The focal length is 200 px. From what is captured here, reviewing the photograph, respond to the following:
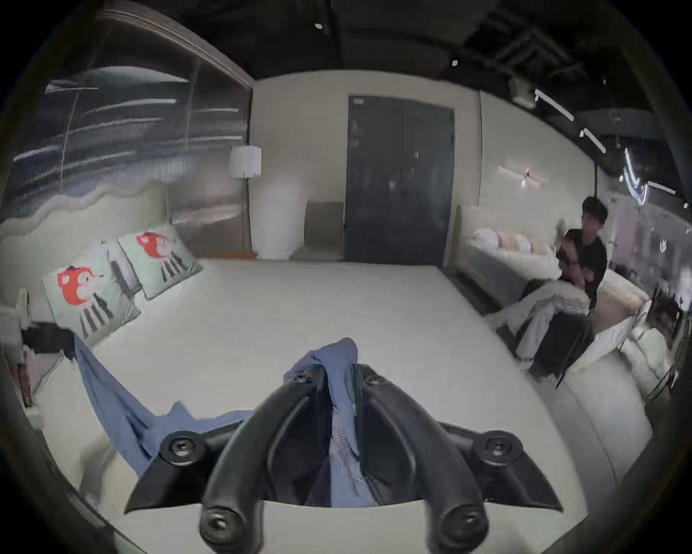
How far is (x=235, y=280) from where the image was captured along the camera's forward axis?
948 mm

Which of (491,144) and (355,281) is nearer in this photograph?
(355,281)

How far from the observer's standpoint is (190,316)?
0.62 m

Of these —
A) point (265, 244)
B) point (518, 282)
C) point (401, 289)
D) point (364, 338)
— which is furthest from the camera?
point (265, 244)

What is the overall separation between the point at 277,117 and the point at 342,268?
249.6 cm

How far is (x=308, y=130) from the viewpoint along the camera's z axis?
2199 millimetres

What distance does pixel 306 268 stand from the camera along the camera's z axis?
1128mm

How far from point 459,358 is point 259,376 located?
54.0 centimetres

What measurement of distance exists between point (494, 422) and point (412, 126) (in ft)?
9.80

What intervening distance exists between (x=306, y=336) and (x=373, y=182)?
2378 millimetres

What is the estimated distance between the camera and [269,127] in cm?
217.4

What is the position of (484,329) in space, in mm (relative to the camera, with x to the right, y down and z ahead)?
(501, 187, 618)

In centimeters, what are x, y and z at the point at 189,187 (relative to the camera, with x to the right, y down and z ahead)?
(-147.1, -85.6, 143.3)

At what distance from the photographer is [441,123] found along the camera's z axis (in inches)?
80.98

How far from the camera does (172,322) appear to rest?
574mm

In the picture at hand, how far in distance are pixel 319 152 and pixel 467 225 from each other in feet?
7.11

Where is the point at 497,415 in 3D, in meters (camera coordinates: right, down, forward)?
(0.343, 0.311, 0.311)

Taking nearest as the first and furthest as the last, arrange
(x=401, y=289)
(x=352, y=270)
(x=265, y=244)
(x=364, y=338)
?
(x=364, y=338)
(x=401, y=289)
(x=352, y=270)
(x=265, y=244)

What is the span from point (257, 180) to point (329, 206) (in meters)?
1.33

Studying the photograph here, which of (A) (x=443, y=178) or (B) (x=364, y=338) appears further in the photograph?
(A) (x=443, y=178)

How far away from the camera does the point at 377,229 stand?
2.68 metres

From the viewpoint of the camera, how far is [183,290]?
81.0cm

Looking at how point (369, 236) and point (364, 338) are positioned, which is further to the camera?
point (369, 236)
